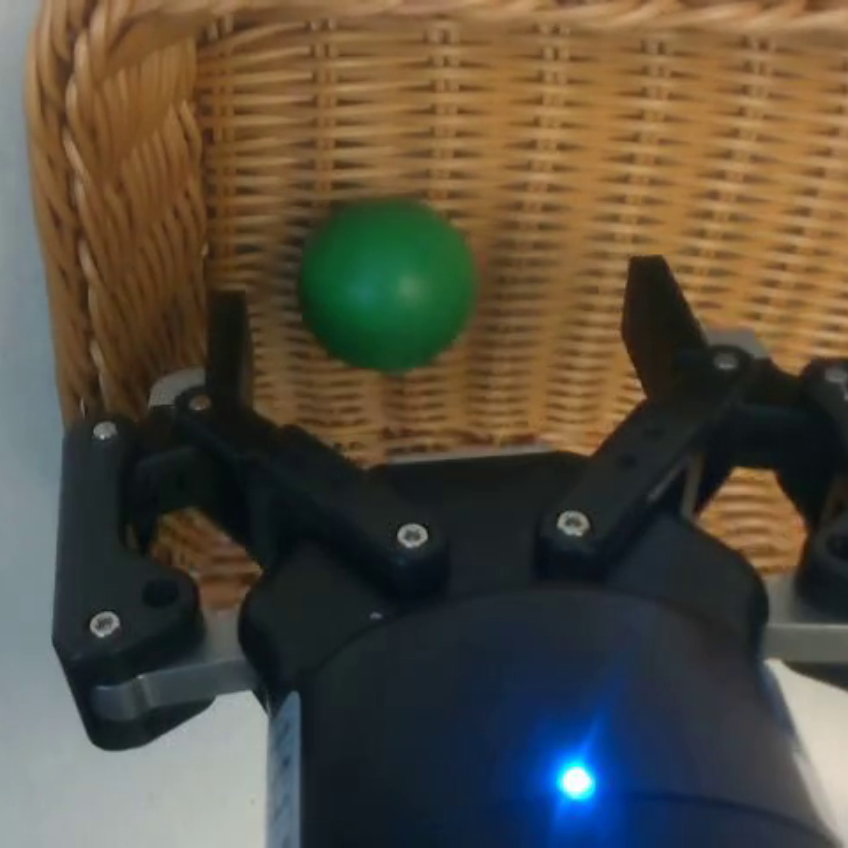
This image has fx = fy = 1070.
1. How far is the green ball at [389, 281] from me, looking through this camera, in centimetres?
26 cm.
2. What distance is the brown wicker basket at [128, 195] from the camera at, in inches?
9 in.
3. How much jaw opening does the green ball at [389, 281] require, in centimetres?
4 cm.
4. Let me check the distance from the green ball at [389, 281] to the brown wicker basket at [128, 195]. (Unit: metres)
0.06 m.
